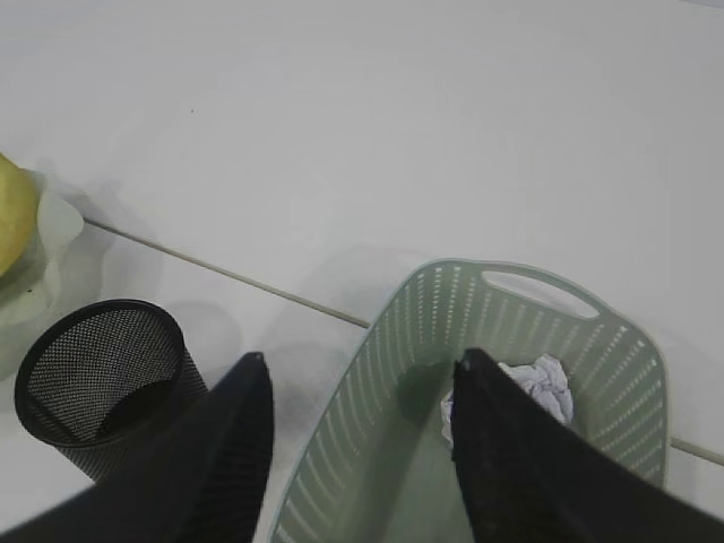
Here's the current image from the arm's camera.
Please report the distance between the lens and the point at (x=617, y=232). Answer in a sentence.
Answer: I'd say 46.4 cm.
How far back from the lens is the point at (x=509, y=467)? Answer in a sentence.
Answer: The camera is 8.2 cm from the point at (x=509, y=467).
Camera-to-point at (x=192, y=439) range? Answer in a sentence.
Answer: The camera is 8.3 cm from the point at (x=192, y=439).
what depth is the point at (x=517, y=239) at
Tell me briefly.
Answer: Depth: 46.4 cm.
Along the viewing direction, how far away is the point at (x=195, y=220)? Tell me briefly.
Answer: Roughly 49.1 cm from the viewpoint.
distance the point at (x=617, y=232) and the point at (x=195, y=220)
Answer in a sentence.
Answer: It comes to 36.0 cm.
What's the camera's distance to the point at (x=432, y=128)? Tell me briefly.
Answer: Depth: 56.0 cm.
